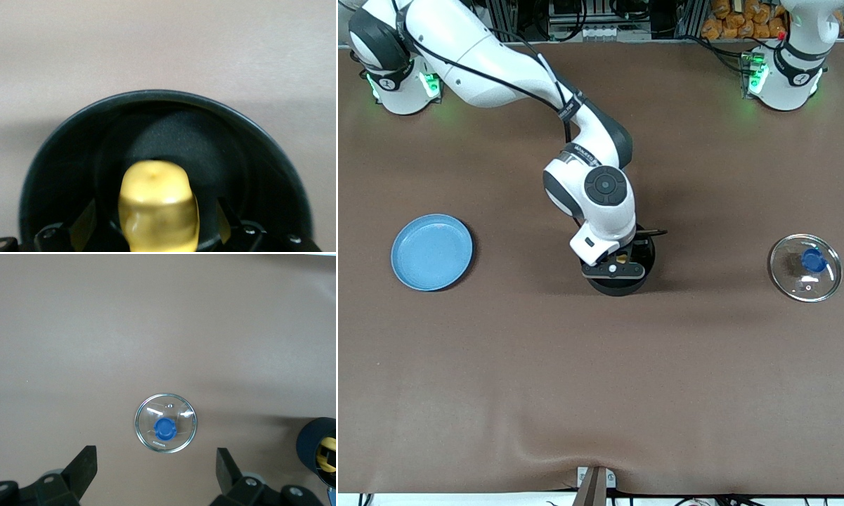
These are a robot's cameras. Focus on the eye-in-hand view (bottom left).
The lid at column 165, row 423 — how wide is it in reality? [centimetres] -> 17.4
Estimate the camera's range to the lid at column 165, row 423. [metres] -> 0.524
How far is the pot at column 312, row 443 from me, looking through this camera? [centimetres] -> 50.8
